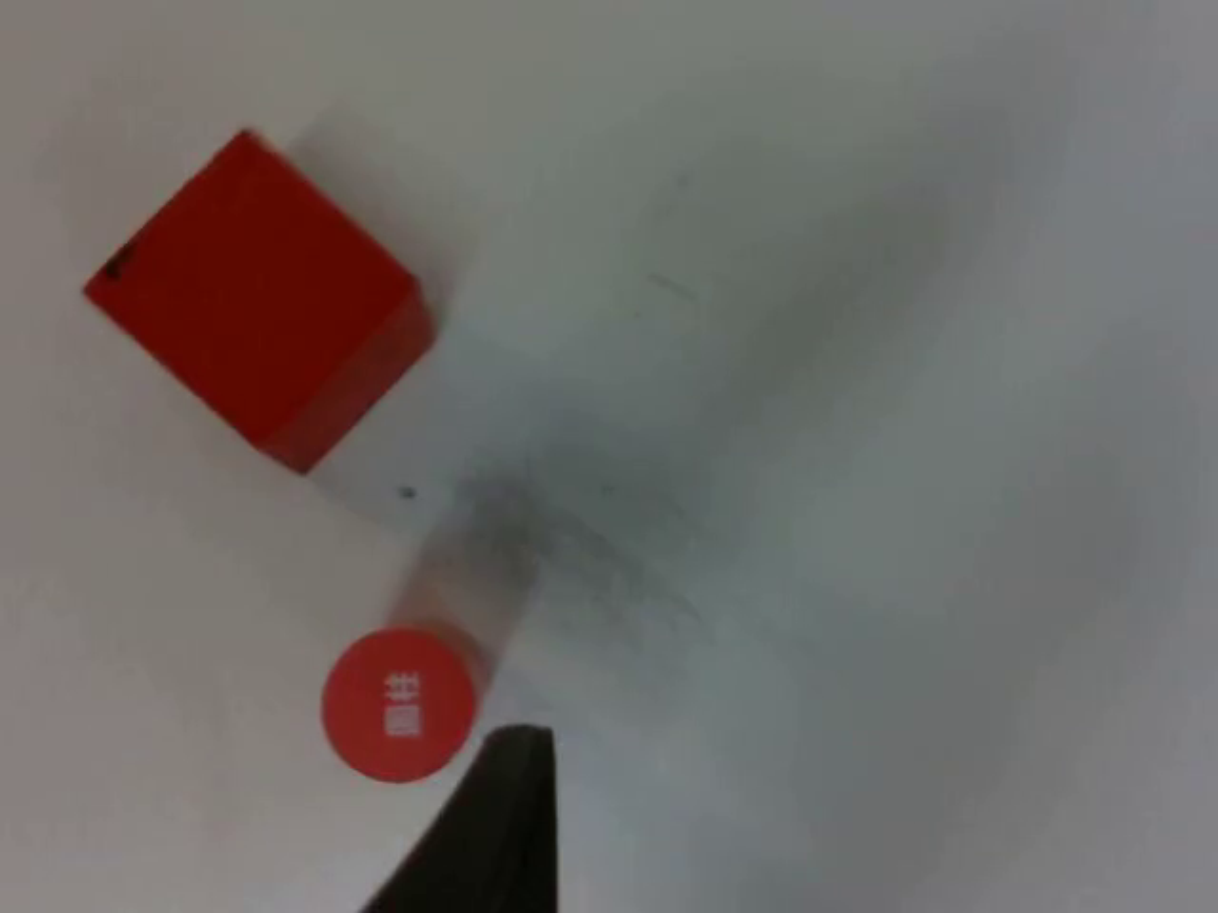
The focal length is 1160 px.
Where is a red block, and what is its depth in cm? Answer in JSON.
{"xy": [252, 286], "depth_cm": 22.8}
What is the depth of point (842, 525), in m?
0.29
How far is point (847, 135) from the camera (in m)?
0.30
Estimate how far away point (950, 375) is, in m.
0.30
